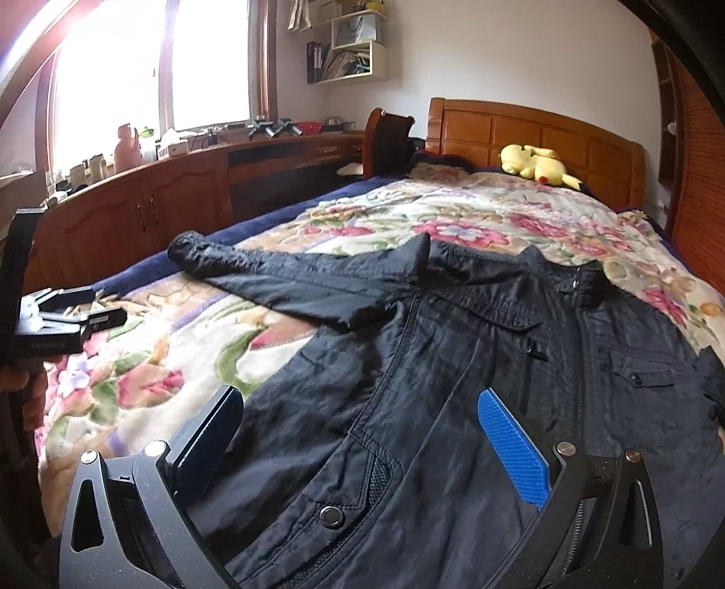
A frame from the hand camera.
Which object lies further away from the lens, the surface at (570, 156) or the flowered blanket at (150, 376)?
The surface at (570, 156)

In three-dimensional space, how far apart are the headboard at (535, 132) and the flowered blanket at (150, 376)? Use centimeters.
187.8 cm

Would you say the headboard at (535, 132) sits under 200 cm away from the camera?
Yes

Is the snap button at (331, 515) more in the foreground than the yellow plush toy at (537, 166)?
Yes

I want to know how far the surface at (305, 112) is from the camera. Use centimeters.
167.1 cm

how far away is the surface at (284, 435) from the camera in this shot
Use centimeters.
21.8 cm

